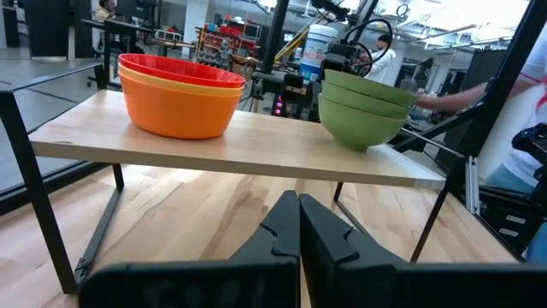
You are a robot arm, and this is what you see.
What's the z-distance of the point at column 343, row 68 from the camera in m? -> approx. 0.539 m
What's the z-distance of the point at column 80, row 159 from the camera in m? -> approx. 0.211 m
What's the z-distance of the point at column 219, row 94 from the camera in m? -> approx. 0.257 m
